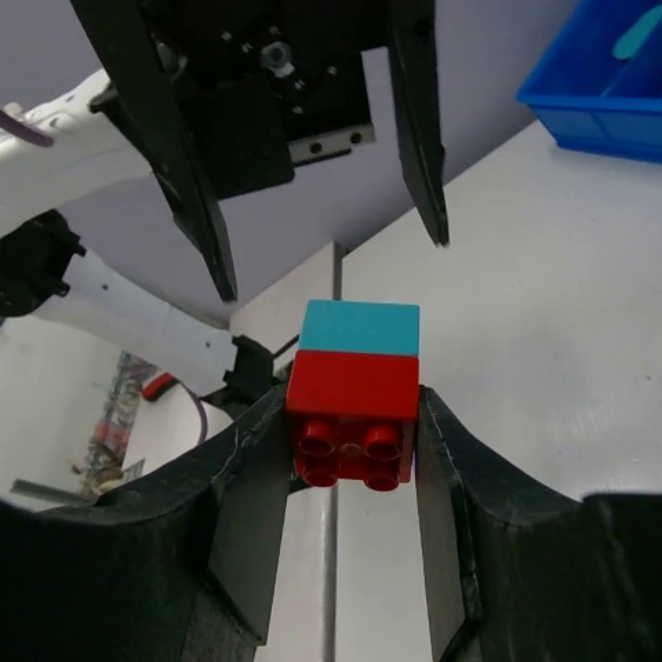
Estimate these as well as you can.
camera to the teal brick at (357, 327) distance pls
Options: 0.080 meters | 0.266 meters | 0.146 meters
0.146 meters
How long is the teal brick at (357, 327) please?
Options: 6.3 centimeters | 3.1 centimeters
3.1 centimeters
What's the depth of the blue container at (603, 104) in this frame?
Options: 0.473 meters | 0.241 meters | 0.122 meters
0.473 meters
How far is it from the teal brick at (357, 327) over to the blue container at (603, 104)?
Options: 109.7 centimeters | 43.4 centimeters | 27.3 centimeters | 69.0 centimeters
43.4 centimeters
